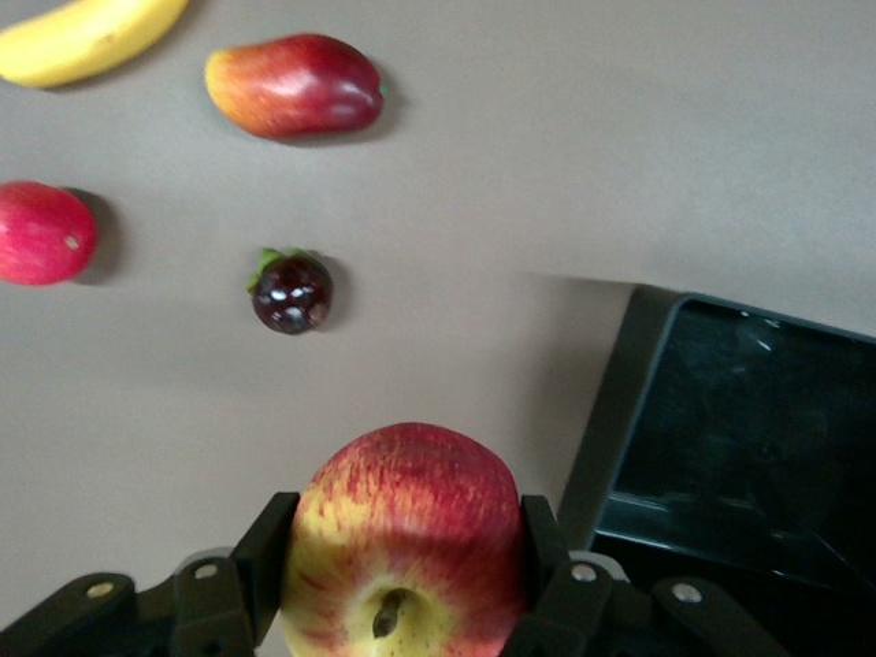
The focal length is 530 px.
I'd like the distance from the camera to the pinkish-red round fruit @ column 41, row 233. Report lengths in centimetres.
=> approx. 36.6 cm
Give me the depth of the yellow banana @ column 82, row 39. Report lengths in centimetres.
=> approx. 35.7 cm
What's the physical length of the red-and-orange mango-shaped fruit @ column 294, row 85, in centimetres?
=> approx. 11.5 cm
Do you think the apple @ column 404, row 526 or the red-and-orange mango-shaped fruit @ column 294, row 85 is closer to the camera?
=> the apple
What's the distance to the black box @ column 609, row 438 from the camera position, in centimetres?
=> approx. 37.2 cm
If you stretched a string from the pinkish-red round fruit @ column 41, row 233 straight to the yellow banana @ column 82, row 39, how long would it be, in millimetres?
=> approx. 135 mm
